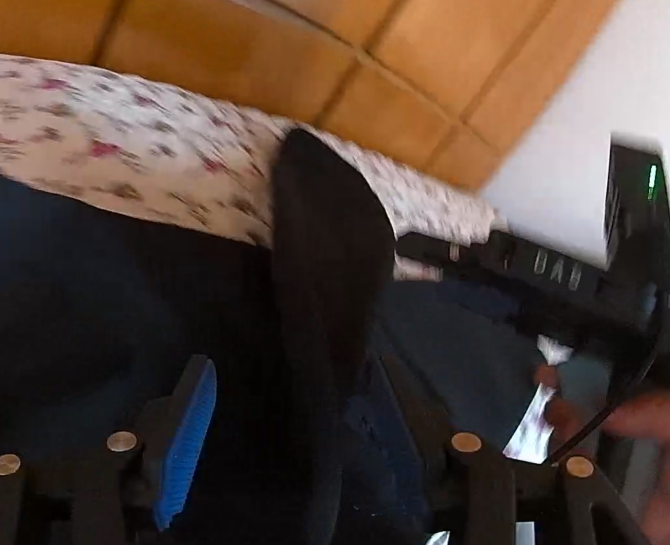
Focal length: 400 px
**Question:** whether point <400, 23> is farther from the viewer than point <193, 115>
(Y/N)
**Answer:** Y

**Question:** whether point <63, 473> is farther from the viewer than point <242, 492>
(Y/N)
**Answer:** N

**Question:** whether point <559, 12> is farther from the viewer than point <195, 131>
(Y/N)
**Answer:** Y

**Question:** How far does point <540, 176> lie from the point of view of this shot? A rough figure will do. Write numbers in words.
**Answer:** One hundred ten centimetres

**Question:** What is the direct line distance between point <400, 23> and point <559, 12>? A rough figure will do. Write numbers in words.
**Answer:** Fifty-three centimetres

